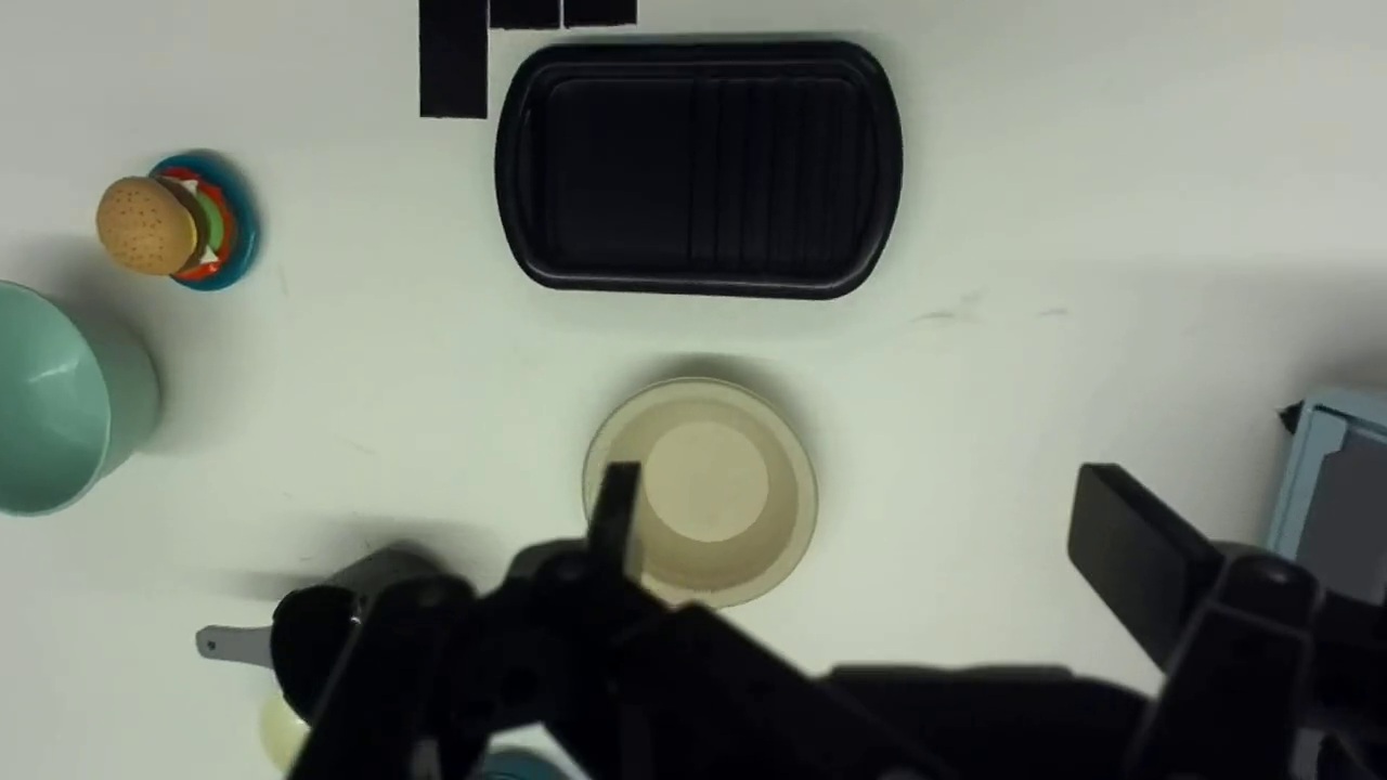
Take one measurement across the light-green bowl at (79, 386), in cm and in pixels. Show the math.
Physical span ≈ 13.8 cm
Edges: (79, 307), (79, 497)
Apparent span = 497 - 307 = 190 px
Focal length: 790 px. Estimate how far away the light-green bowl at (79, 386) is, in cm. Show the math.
Distance from the camera = focal length * physical span / apparent span = 790 * 13.8 / 190 = 57.4 cm
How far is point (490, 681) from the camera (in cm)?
11.3
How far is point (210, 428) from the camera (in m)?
0.63
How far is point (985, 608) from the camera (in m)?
0.54
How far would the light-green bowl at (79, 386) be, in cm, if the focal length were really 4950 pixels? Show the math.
Distance from the camera = focal length * physical span / apparent span = 4950 * 13.8 / 190 = 359.5 cm
